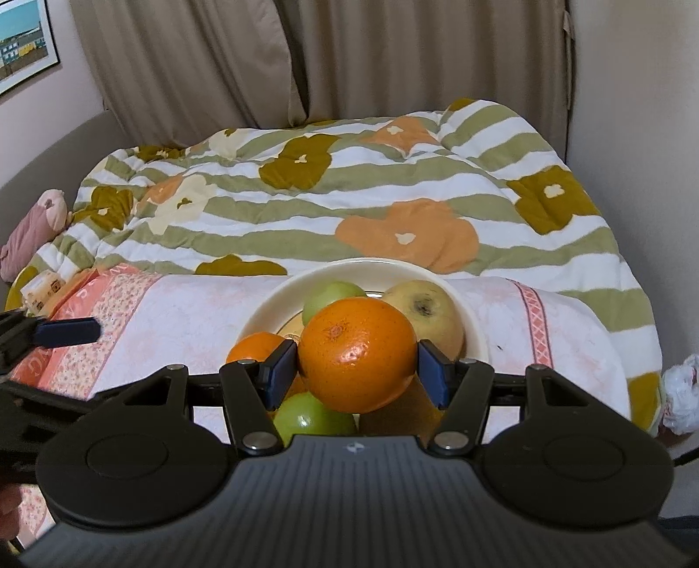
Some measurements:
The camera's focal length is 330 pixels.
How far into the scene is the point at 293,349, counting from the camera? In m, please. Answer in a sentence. The camera sees the point at 293,349 at a depth of 0.131 m.
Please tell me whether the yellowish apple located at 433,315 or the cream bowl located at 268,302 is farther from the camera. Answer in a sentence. In this photo, of the yellowish apple located at 433,315 and the cream bowl located at 268,302, the more distant one is the cream bowl.
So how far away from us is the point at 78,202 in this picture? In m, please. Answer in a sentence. In camera coordinates, the point at 78,202 has a depth of 0.956 m.
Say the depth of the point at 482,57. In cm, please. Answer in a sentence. The distance between the lens and the point at 482,57 is 92.9 cm.
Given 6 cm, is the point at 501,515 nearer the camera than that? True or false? true
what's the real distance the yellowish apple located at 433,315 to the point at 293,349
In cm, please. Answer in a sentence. Between the yellowish apple located at 433,315 and the point at 293,349, the distance is 10.8 cm.
